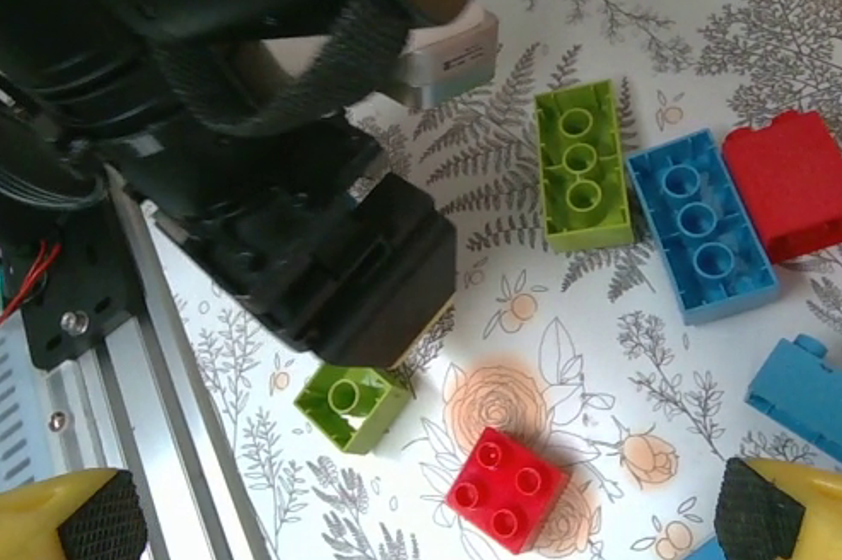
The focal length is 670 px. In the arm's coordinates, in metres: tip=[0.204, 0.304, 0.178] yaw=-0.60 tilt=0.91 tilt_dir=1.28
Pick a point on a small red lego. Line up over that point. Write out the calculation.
Small red lego: at (506, 485)
Where the gripper would land: (595, 514)
Gap right in the picture ≈ -0.027 m
Gap up in the picture ≈ 0.009 m
Picture right, in the arm's axes = (cos(yaw), sin(yaw)) = (cos(-0.60), sin(-0.60)) = (0.825, -0.565)
Picture up, in the arm's axes = (-sin(yaw), cos(yaw)) = (0.565, 0.825)
Move = gap right × picture right + gap up × picture up = -0.027 × (0.825, -0.565) + 0.009 × (0.565, 0.825) = (-0.017, 0.023) m
Target = tip + move = (0.204, 0.304) + (-0.017, 0.023) = (0.187, 0.327) m
Distance to move = √((-0.017)² + 0.023²) = 0.029 m
Lined up before moving (within 0.02 m)? 0.029 ≥ 0.02, so no
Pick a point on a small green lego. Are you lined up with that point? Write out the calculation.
Small green lego: at (354, 405)
Where the gripper would land: (595, 514)
Gap right in the picture ≈ -0.084 m
Gap up in the picture ≈ 0.041 m
Picture right, in the arm's axes = (cos(yaw), sin(yaw)) = (cos(-0.60), sin(-0.60)) = (0.825, -0.565)
Picture up, in the arm's axes = (-sin(yaw), cos(yaw)) = (0.565, 0.825)
Move = gap right × picture right + gap up × picture up = -0.084 × (0.825, -0.565) + 0.041 × (0.565, 0.825) = (-0.046, 0.081) m
Target = tip + move = (0.204, 0.304) + (-0.046, 0.081) = (0.158, 0.385) m
Distance to move = √((-0.046)² + 0.081²) = 0.093 m
Lined up (within 0.02 m)? 0.093 ≥ 0.02, so no
